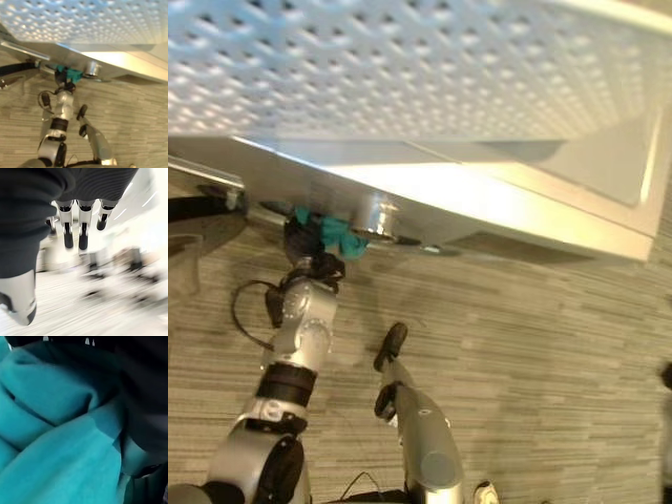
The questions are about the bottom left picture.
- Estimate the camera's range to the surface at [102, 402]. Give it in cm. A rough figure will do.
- Approximately 8 centimeters
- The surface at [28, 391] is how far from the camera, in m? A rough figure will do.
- Approximately 0.08 meters
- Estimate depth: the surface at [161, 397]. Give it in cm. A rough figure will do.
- Approximately 5 centimeters
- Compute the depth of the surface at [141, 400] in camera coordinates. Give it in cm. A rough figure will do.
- Approximately 6 centimeters
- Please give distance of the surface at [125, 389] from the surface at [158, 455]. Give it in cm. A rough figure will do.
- Approximately 3 centimeters
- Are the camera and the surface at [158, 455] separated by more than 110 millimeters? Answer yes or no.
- No
